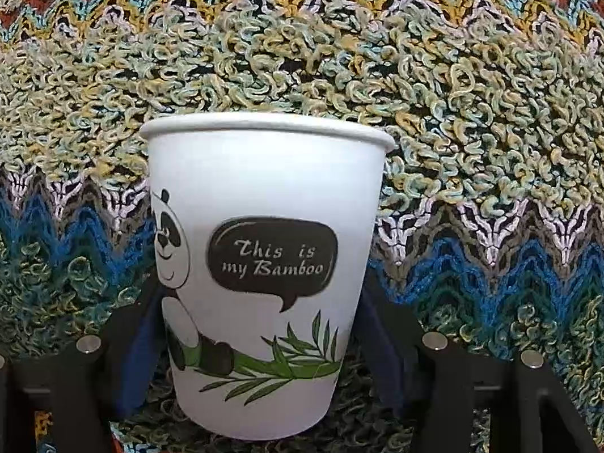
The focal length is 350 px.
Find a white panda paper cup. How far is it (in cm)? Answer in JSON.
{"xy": [265, 203], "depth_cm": 7.2}
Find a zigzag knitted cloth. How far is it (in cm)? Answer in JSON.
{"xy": [527, 70], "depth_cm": 12.2}
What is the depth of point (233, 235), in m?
0.073
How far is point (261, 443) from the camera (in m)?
0.121
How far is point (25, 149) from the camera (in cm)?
16.6
